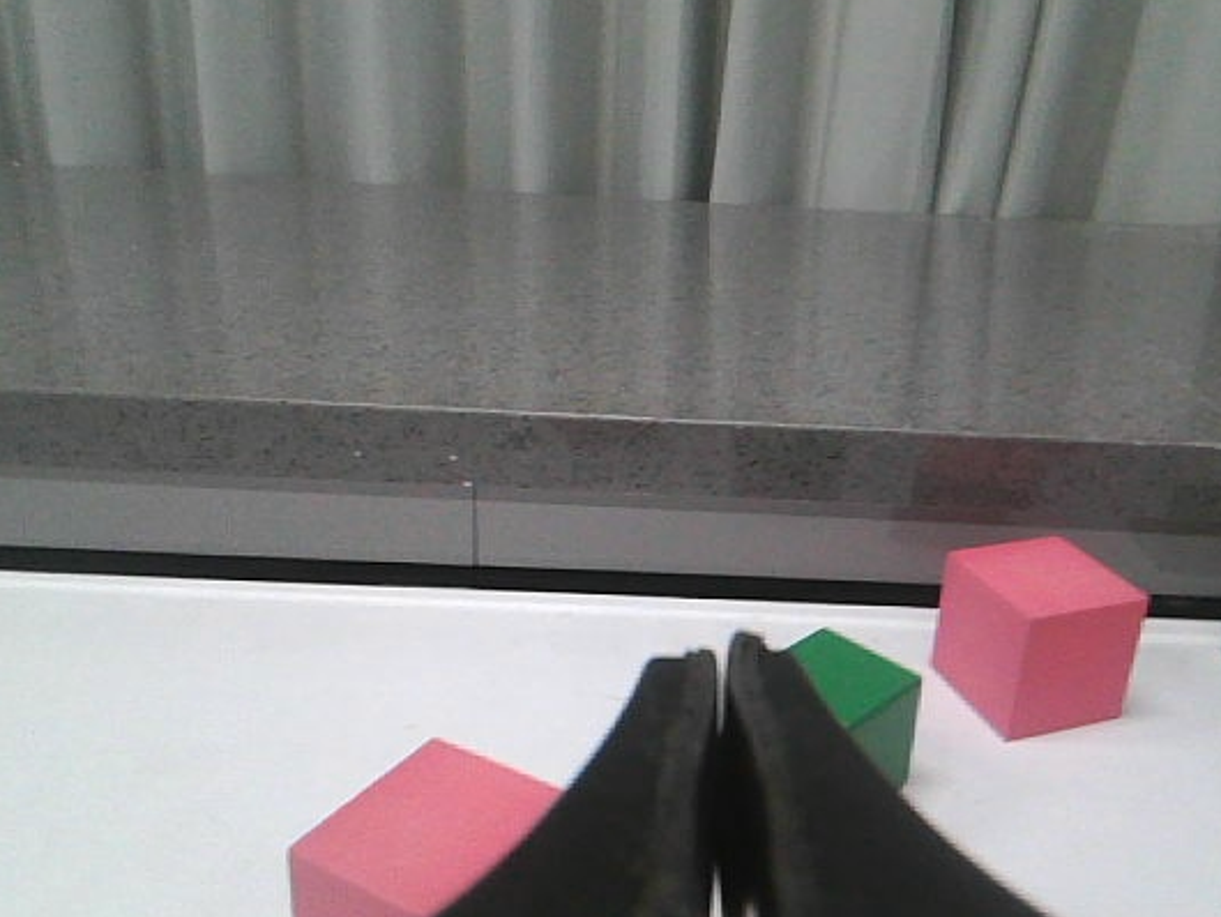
The span of the pink block at <1042, 620> from edge to edge is 3.2 inches.
The distance from the camera to the pink block at <1042, 620> comes out to 17.9 inches.
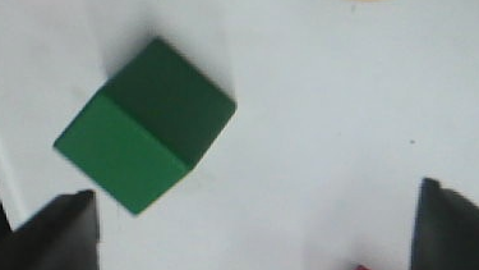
The span of the green cube from edge to edge is 2.5 inches.
The distance from the camera to the green cube comes out to 9.5 inches.
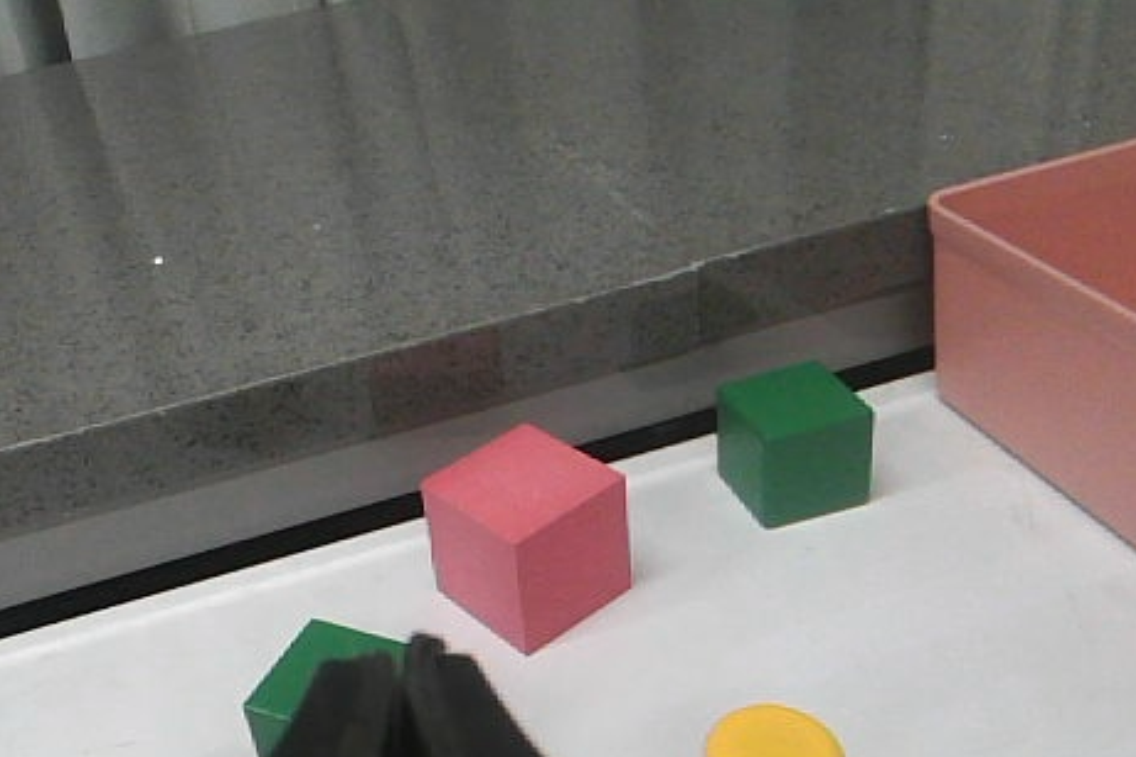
The distance from the camera to the pink block at <526, 516> comes out to 18.6 inches.
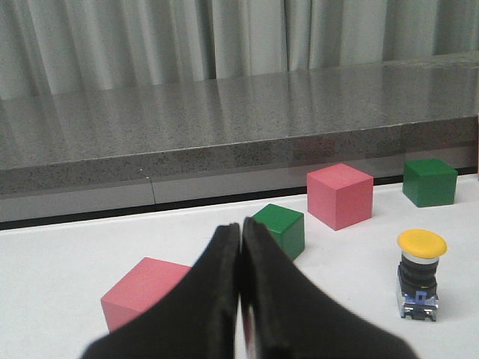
The distance from the camera to the pink block at <340, 190> comes out to 17.7 inches.
